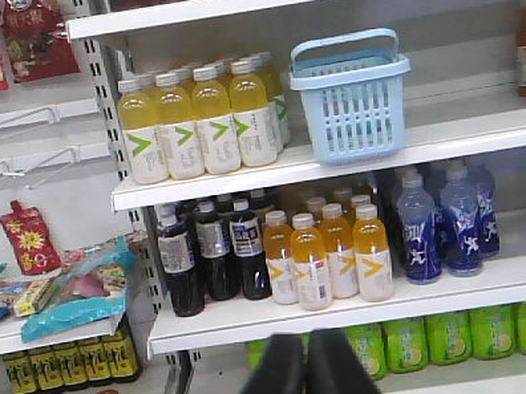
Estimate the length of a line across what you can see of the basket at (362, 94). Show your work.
Physical span ~ 16.1 cm
Opposite edges: (303, 106), (401, 88)
Apparent span = sqrt((401 - 303)**2 + (106 - 88)**2) = 100 px
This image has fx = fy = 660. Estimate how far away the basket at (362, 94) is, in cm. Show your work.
Distance from the camera = focal length * physical span / apparent span = 660 * 16.1 / 100 = 106.3 cm
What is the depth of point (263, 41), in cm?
142.1
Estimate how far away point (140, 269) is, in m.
1.468
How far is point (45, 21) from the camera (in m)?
1.326
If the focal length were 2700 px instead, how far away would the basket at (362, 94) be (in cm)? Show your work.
Distance from the camera = focal length * physical span / apparent span = 2700 * 16.1 / 100 = 434.7 cm
